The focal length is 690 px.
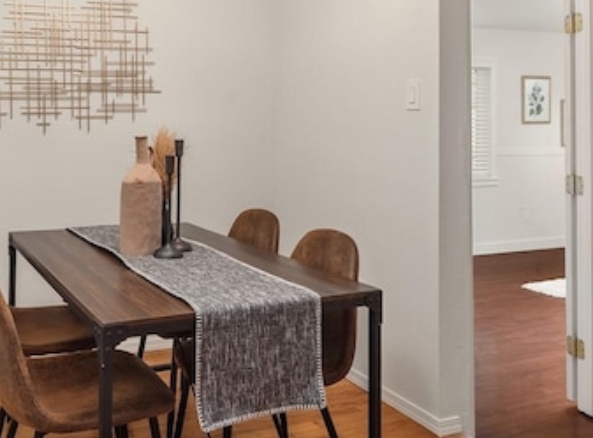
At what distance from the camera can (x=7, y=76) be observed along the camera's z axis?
3367mm

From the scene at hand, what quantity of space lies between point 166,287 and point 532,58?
7044 mm

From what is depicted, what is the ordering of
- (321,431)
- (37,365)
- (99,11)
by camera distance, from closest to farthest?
1. (37,365)
2. (321,431)
3. (99,11)

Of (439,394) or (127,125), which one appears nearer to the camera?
(439,394)

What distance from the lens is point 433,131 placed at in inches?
116

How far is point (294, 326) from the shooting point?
185 centimetres

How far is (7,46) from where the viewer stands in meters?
3.35

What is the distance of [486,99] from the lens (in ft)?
25.5

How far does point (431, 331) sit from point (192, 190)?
1.60 metres

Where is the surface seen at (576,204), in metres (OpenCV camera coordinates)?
(1.34, -0.07, 3.54)

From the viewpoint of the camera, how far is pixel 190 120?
3894 mm

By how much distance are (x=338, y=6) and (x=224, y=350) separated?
7.56ft

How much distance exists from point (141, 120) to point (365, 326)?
1626mm

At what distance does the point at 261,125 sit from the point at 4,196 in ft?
5.08

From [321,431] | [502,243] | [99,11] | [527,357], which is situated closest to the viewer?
[321,431]

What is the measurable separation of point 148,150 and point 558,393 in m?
2.60

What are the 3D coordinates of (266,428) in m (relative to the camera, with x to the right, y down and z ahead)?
(-0.13, 0.89, 2.97)

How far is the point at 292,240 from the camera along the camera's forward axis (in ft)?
13.3

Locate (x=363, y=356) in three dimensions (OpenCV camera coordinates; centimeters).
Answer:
(32, 68, 353)

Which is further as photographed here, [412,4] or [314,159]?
[314,159]

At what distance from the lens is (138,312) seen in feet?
5.56

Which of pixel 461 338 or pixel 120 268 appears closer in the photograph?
pixel 120 268

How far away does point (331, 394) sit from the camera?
3.42m
